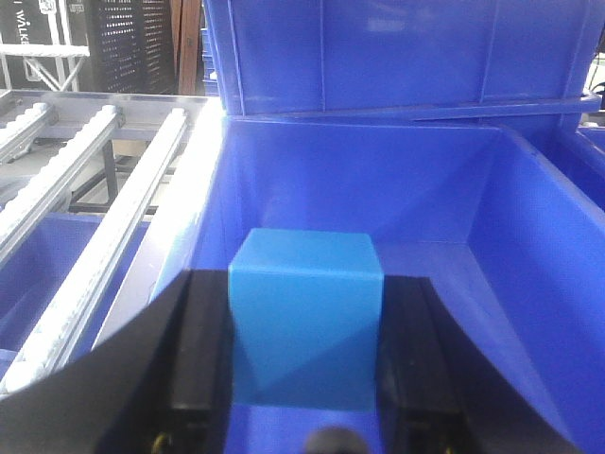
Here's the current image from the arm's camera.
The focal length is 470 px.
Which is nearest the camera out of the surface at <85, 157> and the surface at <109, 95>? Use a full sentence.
Between the surface at <85, 157> and the surface at <109, 95>, the one that comes first in depth is the surface at <85, 157>.

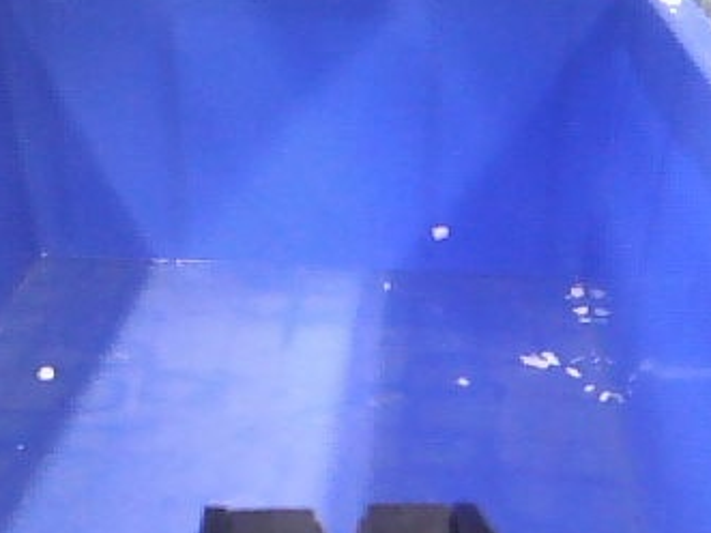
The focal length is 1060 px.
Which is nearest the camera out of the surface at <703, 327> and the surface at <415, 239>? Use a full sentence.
Between the surface at <703, 327> and the surface at <415, 239>, the one that comes first in depth is the surface at <703, 327>.

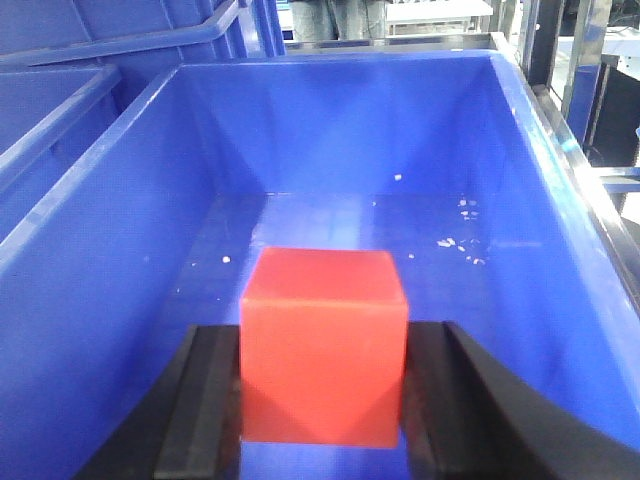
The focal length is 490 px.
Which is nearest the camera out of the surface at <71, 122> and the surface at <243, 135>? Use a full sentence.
Between the surface at <71, 122> and the surface at <243, 135>, the one that comes first in depth is the surface at <71, 122>.

